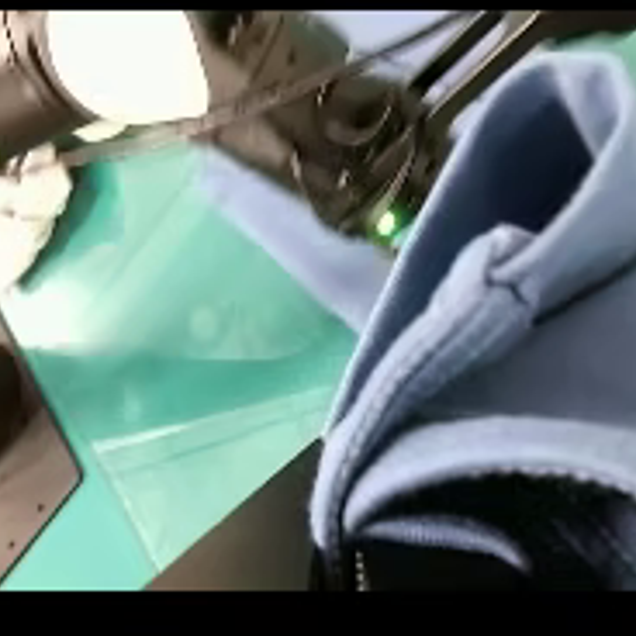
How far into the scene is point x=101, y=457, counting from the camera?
approx. 63.4cm
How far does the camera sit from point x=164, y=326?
approx. 60.5cm
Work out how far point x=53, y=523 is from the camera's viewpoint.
approx. 66.2cm
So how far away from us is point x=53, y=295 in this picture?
approx. 68.8cm
